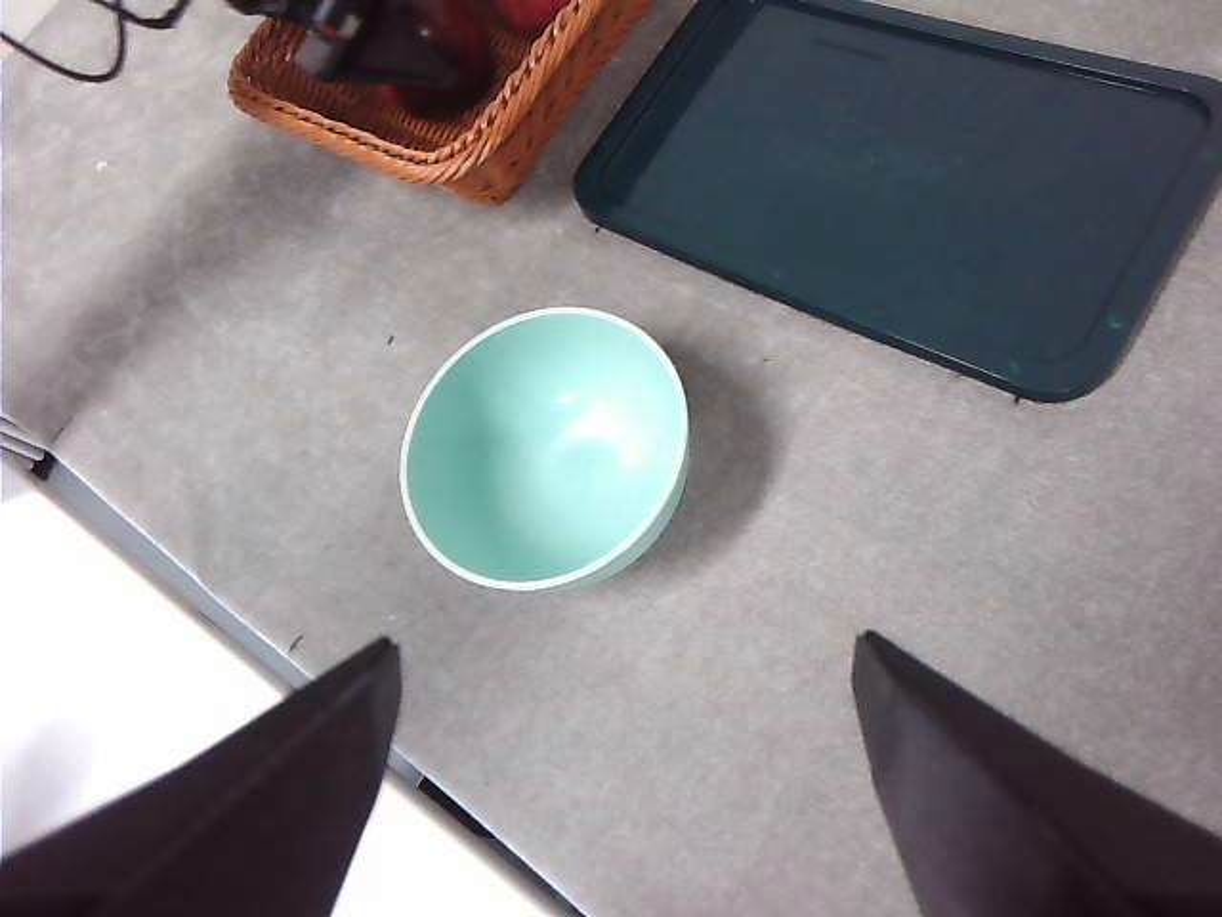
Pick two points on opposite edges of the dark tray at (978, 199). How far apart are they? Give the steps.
True span: about 27.2 cm
Edge pixels: (659, 57), (1172, 259)
Span in pixels = sqrt((1172 - 659)^2 + (259 - 57)^2) = 551 px
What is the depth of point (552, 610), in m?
0.369
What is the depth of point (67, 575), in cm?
45.5
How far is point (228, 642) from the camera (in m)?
0.412
